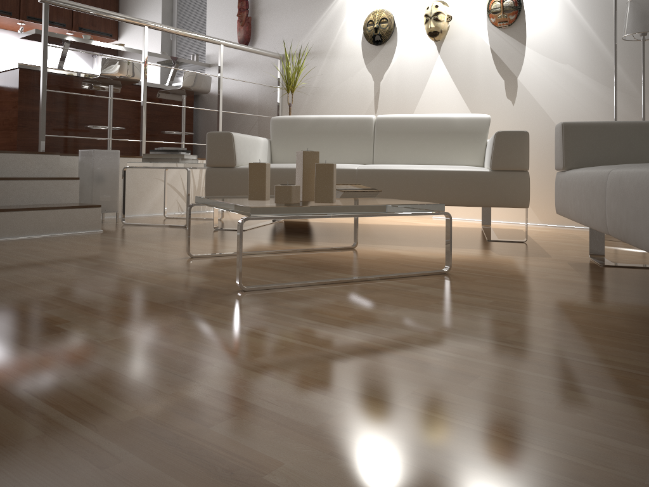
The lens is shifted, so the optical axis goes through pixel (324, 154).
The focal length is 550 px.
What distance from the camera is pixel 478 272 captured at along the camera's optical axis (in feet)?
6.58

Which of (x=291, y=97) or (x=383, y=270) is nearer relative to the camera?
(x=383, y=270)

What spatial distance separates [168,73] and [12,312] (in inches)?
225

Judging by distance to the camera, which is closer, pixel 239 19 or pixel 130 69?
pixel 130 69

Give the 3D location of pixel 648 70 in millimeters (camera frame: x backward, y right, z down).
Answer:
(-3481, 2034, -526)

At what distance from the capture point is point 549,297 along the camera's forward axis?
1.62 m

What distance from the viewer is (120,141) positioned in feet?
17.9

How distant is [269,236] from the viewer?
3029mm

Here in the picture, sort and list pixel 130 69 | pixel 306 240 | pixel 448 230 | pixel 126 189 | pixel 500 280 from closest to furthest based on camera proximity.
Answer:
pixel 500 280 < pixel 448 230 < pixel 306 240 < pixel 126 189 < pixel 130 69

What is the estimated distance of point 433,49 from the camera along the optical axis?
14.5ft

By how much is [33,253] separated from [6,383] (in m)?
1.54

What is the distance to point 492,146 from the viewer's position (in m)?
2.83

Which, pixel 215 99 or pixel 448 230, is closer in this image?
pixel 448 230

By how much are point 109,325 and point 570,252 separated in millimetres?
2068

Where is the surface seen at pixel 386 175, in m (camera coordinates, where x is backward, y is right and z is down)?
(-2.95, 0.33, 0.11)

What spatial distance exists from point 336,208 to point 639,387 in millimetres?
1006

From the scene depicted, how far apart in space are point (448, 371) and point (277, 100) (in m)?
4.62

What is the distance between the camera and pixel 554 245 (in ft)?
9.16

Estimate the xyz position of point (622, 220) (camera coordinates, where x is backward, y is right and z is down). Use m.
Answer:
(-1.40, 0.75, 0.17)

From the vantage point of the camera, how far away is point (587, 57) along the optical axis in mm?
3710

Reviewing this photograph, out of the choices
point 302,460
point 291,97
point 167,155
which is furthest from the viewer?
point 291,97

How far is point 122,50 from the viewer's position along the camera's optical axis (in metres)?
5.30

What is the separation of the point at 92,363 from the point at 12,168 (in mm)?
2641
